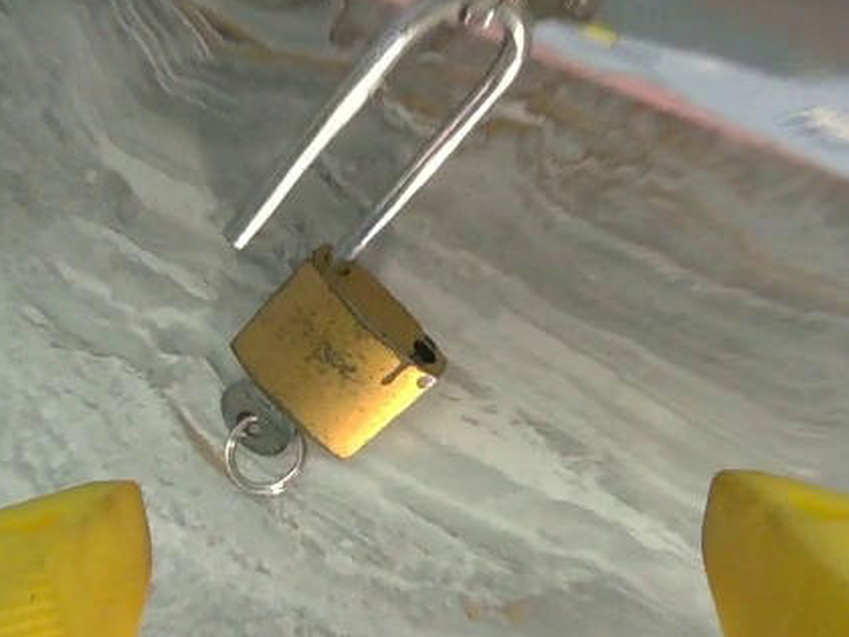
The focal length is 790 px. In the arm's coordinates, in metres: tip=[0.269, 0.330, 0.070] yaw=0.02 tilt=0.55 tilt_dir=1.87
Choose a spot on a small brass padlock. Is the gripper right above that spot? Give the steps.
Small brass padlock: pixel (338, 354)
Going straight down, the gripper lands at: (474, 434)
Error right in the picture ≈ -0.021 m
Error up in the picture ≈ 0.015 m
Picture right, in the arm's axes = (cos(yaw), sin(yaw)) = (cos(0.02), sin(0.02)) = (1.000, 0.020)
Picture up, in the arm's axes = (-sin(yaw), cos(yaw)) = (-0.020, 1.000)
Move = error right * picture right + error up * picture up = -0.021 * (1.000, 0.020) + 0.015 * (-0.020, 1.000) = (-0.021, 0.015) m
Target = tip + move = (0.269, 0.330) + (-0.021, 0.015) = (0.248, 0.345) m
Distance to move = sqrt((-0.021)^2 + 0.015^2) = 0.026 m
Lined up (within 0.02 m)? 0.026 >= 0.02, so no
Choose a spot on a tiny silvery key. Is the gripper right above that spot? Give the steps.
Tiny silvery key: pixel (251, 431)
Going straight down, the gripper lands at: (474, 434)
Error right in the picture ≈ -0.042 m
Error up in the picture ≈ 0.000 m
Picture right, in the arm's axes = (cos(yaw), sin(yaw)) = (cos(0.02), sin(0.02)) = (1.000, 0.020)
Picture up, in the arm's axes = (-sin(yaw), cos(yaw)) = (-0.020, 1.000)
Move = error right * picture right + error up * picture up = -0.042 * (1.000, 0.020) + 0.000 * (-0.020, 1.000) = (-0.042, -0.001) m
Target = tip + move = (0.269, 0.330) + (-0.042, -0.001) = (0.227, 0.329) m
Distance to move = sqrt((-0.042)^2 + (-0.001)^2) = 0.042 m
Lined up (within 0.02 m)? 0.042 >= 0.02, so no
